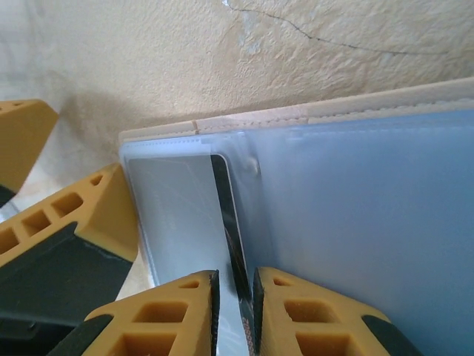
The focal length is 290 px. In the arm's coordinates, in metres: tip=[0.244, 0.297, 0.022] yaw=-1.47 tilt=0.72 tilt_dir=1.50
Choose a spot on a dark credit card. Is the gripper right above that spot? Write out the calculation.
Dark credit card: pixel (231, 244)
Where the gripper would land: (251, 270)
Offset right in the image ≈ -0.009 m
Offset up in the image ≈ 0.007 m
Image right, in the arm's axes = (cos(yaw), sin(yaw)) = (cos(-1.47), sin(-1.47)) = (0.101, -0.995)
Image up, in the arm's axes = (-sin(yaw), cos(yaw)) = (0.995, 0.101)
Move = offset right × image right + offset up × image up = -0.009 × (0.101, -0.995) + 0.007 × (0.995, 0.101) = (0.006, 0.010) m
Goal = tip + move = (0.244, 0.297) + (0.006, 0.010) = (0.250, 0.307) m
Length of the move = √(0.006² + 0.010²) = 0.012 m
Lined up (within 0.02 m)? 0.012 < 0.02, so yes
